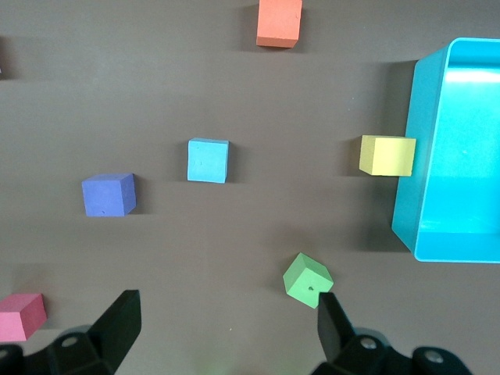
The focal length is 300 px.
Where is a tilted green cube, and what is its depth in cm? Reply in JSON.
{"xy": [306, 276], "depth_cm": 51.9}
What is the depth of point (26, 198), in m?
0.541
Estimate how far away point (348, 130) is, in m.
0.519
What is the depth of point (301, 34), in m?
0.482
